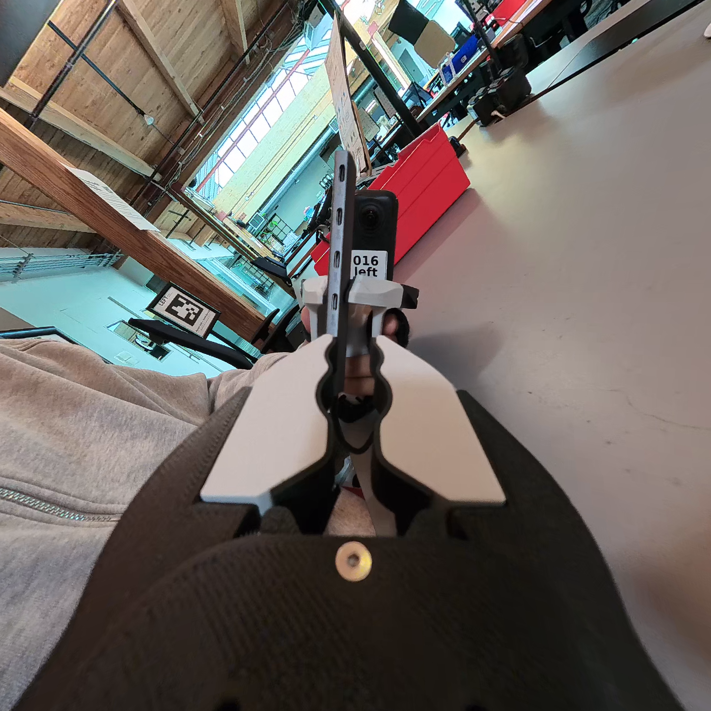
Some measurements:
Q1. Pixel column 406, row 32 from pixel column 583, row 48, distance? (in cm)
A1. 244.8

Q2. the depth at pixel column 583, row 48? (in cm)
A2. 49.7

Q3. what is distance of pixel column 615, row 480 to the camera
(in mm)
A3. 125

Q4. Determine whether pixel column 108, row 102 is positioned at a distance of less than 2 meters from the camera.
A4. no

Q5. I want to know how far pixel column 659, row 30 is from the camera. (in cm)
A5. 34.2

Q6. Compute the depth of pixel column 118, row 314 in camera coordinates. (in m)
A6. 4.531

